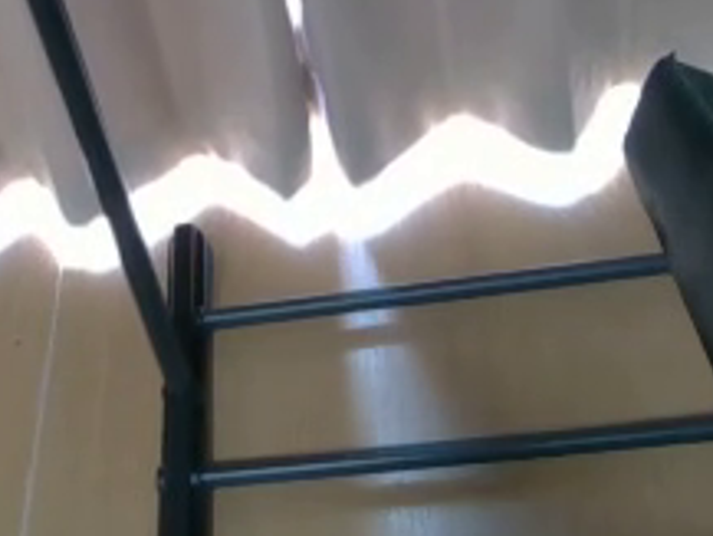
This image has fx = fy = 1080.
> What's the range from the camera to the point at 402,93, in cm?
100.7
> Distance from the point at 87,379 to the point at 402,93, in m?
0.392
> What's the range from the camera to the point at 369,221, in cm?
106.1
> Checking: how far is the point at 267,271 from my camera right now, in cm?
103.9
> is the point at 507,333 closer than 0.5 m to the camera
Nope
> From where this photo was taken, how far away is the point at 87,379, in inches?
37.7
